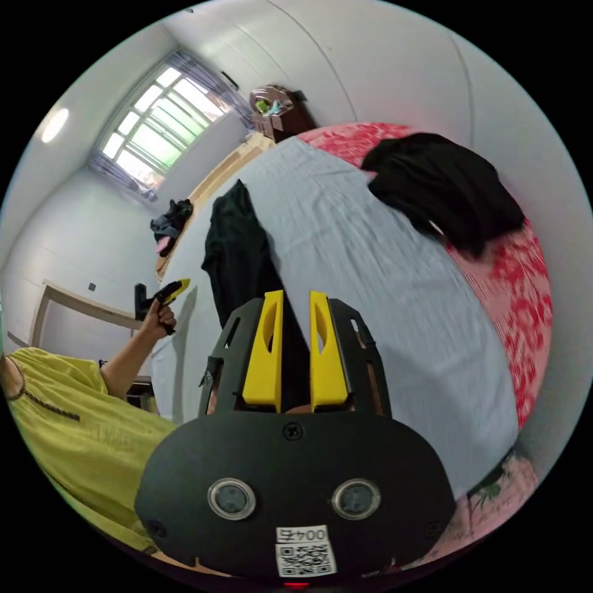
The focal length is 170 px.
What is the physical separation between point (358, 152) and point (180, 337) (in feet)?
3.10

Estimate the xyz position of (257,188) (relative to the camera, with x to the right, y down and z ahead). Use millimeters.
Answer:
(-173, -482, 632)

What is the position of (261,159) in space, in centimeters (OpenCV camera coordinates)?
(-19.9, -78.2, 74.7)

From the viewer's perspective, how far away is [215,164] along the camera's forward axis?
2.63 metres

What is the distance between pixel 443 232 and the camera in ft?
0.72

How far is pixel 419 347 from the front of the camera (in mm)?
232

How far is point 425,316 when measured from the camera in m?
0.24

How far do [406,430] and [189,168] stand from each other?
4439 mm

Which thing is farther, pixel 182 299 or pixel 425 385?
pixel 182 299

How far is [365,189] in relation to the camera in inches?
14.45

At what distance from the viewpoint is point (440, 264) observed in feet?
0.80

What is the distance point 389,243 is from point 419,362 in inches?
9.00

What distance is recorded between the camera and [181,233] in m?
2.17

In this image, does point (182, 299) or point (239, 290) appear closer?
point (239, 290)

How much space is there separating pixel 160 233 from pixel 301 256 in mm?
3011

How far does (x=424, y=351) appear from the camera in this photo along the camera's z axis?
0.743 ft

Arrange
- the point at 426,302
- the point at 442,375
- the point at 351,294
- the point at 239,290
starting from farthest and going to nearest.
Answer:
the point at 239,290 > the point at 351,294 > the point at 426,302 > the point at 442,375

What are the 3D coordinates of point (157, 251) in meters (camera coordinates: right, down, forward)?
(-2.258, -0.799, 2.170)

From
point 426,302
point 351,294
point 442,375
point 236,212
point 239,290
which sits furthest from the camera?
point 236,212

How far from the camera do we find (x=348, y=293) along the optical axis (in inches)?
12.61

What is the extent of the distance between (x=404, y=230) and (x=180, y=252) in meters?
1.11

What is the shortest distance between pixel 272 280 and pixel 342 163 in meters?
0.44

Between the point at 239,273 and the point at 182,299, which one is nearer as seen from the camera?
the point at 239,273
